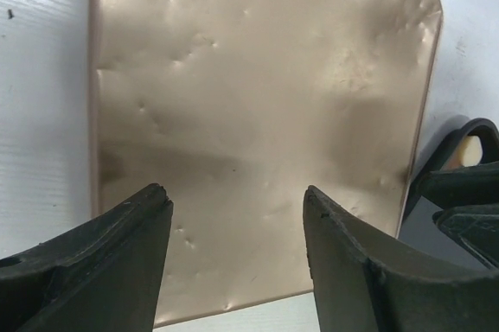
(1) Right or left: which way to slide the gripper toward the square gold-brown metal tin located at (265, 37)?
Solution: I'm going with right.
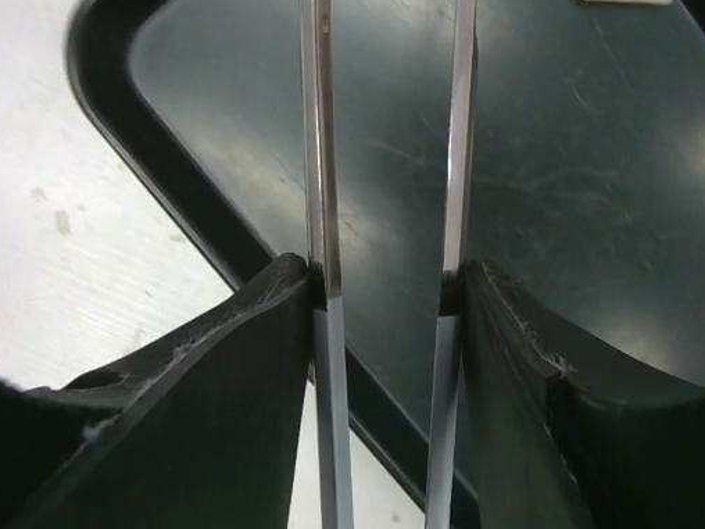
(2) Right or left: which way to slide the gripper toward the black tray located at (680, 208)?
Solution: I'm going with right.
